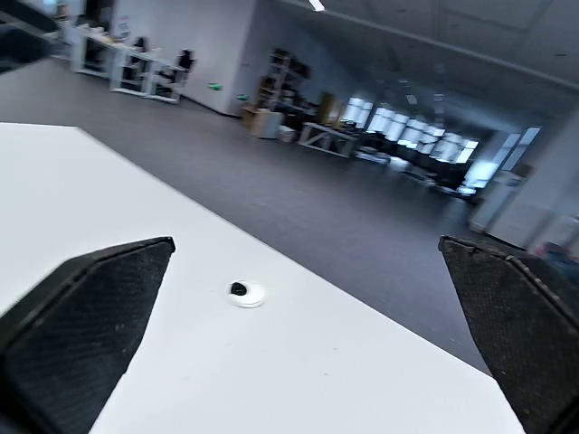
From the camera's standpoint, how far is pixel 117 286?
0.227ft

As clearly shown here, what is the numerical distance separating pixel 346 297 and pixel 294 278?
9.6 centimetres

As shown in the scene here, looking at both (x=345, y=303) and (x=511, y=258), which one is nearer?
(x=511, y=258)

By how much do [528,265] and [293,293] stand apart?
389 millimetres

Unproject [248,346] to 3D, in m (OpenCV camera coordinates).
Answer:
(-0.061, 0.135, 0.316)

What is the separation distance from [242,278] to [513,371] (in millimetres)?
388

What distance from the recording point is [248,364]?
0.969ft

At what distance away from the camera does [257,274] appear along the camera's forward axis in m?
0.448

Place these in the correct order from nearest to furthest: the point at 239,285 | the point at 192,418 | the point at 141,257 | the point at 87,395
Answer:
the point at 87,395
the point at 141,257
the point at 192,418
the point at 239,285

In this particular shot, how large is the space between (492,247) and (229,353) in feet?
0.953

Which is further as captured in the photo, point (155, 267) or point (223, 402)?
point (223, 402)

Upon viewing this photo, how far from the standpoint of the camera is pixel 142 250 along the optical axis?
0.262ft

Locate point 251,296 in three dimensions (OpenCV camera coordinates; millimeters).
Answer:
(-72, 96, 395)

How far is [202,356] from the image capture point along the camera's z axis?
28.5 cm

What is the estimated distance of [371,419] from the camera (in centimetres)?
28.8

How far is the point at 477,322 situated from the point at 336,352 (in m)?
0.309

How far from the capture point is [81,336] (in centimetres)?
5.8

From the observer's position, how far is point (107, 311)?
66 millimetres

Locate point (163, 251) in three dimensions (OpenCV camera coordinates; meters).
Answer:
(-0.046, 0.007, 0.091)

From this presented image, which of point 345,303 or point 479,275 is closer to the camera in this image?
point 479,275

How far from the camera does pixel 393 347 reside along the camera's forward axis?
405mm

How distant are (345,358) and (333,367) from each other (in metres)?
0.025

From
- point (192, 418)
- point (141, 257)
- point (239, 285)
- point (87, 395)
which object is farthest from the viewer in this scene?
point (239, 285)
